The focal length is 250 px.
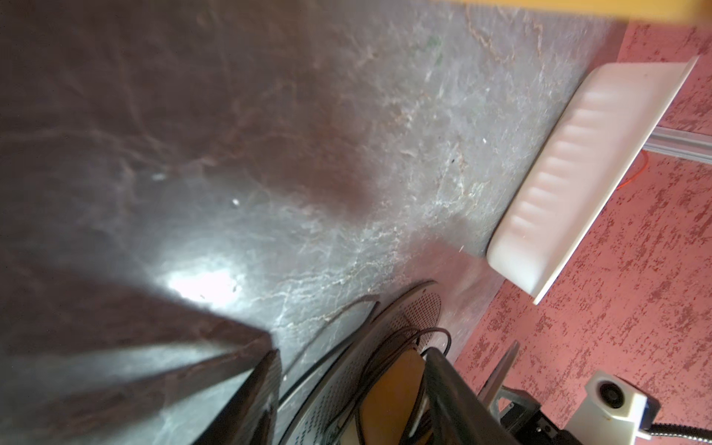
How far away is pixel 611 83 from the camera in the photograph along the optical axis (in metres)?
0.227

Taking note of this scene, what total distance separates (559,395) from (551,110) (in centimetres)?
62.1

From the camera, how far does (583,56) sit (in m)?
0.218

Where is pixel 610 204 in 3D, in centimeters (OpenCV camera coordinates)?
(54.8, -3.3, 53.3)

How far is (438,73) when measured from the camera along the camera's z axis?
0.094m

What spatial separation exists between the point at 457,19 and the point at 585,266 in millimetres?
675

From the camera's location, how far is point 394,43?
0.073 meters

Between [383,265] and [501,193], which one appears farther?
[501,193]

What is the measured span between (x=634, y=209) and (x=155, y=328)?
769mm

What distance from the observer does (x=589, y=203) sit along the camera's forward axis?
0.220 m

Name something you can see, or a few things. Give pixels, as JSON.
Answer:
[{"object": "flanges", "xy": [424, 312]}]

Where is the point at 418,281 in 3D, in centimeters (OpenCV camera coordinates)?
(4.7, 4.1, 18.0)

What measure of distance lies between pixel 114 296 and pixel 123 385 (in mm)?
26

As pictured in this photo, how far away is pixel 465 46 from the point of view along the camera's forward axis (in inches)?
3.83

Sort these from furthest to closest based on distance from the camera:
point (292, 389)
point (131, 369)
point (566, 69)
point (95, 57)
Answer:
point (566, 69)
point (292, 389)
point (131, 369)
point (95, 57)

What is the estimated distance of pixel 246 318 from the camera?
0.081 m

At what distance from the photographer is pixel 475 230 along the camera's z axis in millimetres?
225

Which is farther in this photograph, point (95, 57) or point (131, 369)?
point (131, 369)
